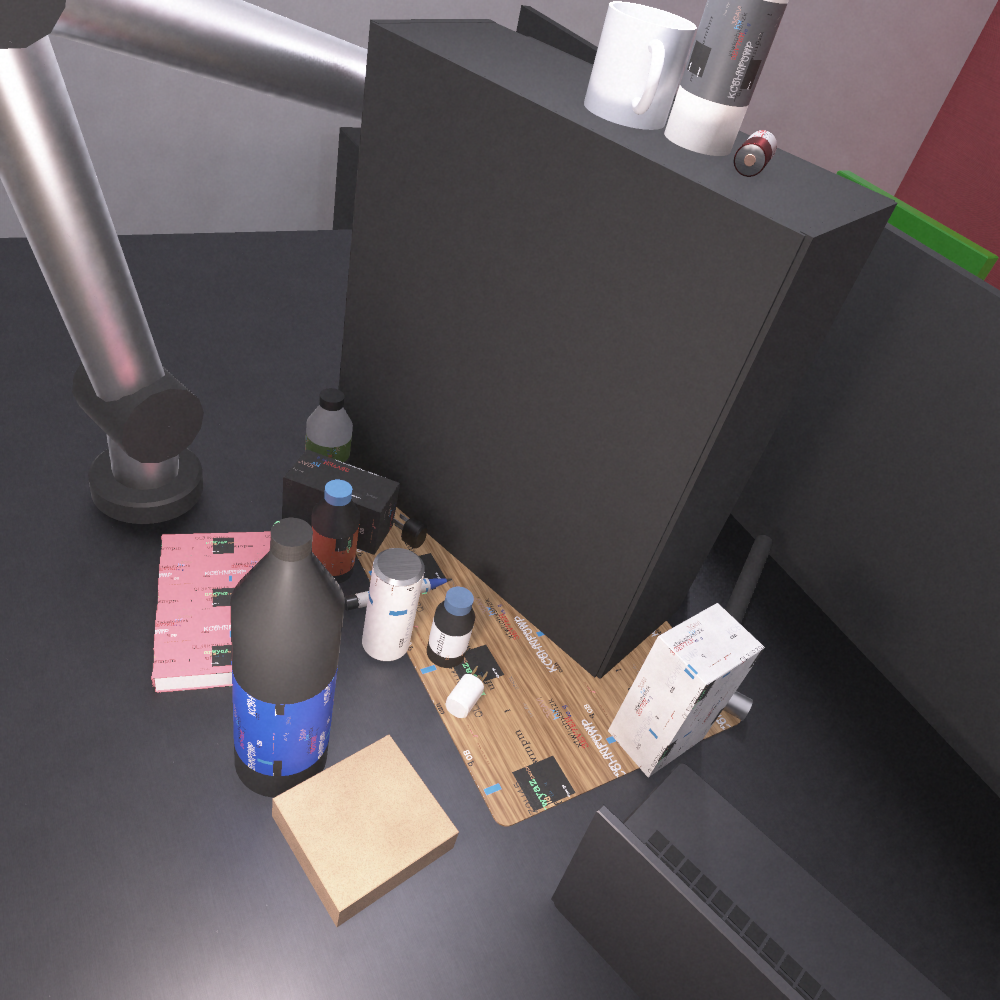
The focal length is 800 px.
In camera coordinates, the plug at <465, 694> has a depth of 84.6 centimeters.
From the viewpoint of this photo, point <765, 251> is 60.4 centimeters away.
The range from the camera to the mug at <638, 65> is 66.3 centimeters.
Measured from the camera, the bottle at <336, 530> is 90.2 centimeters away.
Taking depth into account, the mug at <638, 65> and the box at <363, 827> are 69.4 centimeters apart.
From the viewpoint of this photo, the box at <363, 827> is 71.8 centimeters away.
